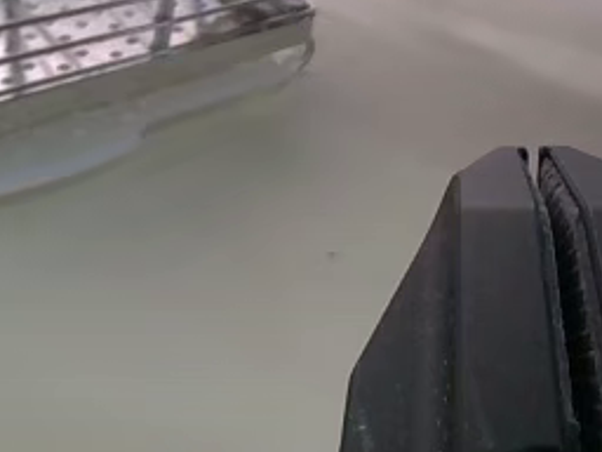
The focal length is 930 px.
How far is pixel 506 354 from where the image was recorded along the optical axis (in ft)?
0.21

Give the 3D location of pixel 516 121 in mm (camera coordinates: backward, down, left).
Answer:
(-332, -38, -78)

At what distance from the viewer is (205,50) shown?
0.30 m

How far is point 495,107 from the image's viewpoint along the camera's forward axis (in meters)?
0.34

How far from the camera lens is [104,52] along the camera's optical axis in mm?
298

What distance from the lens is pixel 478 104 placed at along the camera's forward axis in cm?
33.6

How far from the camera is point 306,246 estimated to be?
0.27 metres

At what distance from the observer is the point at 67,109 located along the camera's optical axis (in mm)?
280

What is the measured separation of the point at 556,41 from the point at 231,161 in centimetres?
16.9

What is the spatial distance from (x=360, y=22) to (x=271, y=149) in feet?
0.31

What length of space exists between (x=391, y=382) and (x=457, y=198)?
0.02m

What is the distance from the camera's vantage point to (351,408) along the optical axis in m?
0.07

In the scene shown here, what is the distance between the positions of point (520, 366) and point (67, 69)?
0.25 m

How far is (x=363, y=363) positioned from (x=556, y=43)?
1.099ft

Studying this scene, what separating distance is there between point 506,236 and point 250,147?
22.4 centimetres

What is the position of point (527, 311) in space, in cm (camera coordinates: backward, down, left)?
(-6.8, 0.6, -1.7)

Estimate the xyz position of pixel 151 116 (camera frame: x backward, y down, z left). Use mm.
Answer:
(-291, -34, 45)

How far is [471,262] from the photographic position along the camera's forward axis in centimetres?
7.2
